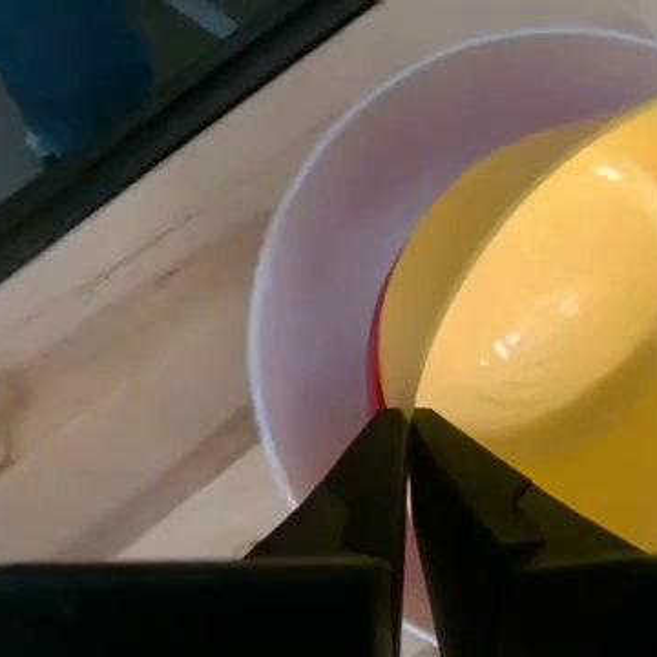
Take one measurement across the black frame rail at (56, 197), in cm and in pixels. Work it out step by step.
True size ≈ 2.2 cm
Edge pixels: (39, 174), (77, 225)
Size in pixels = sqrt((77 - 39)^2 + (225 - 174)^2) = 64 px
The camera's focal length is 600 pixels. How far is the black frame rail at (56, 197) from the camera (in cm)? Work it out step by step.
Distance = focal length * true size / size in pixels = 600 * 2.2 / 64 = 20.6 cm
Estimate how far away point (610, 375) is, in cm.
15.6
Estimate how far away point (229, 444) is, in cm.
20.0
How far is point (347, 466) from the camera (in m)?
0.081
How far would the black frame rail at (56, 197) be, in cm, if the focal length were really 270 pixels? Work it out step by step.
Distance = focal length * true size / size in pixels = 270 * 2.2 / 64 = 9.3 cm
